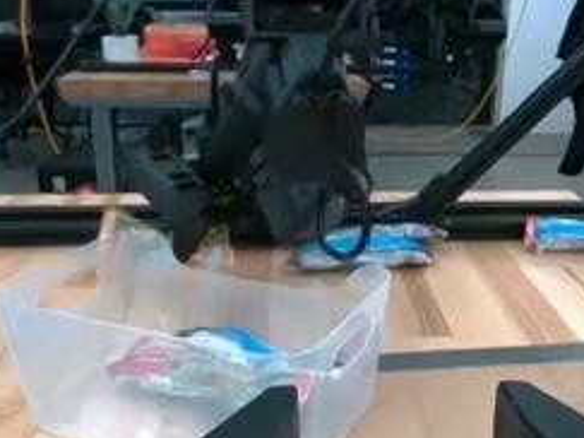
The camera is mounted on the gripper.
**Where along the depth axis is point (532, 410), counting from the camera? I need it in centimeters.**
9.1

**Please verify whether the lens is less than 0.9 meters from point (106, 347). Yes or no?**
Yes

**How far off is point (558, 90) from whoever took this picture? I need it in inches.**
28.7

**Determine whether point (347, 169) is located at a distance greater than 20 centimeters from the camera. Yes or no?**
Yes

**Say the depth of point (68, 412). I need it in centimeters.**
42.4

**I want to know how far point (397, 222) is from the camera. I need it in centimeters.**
76.7

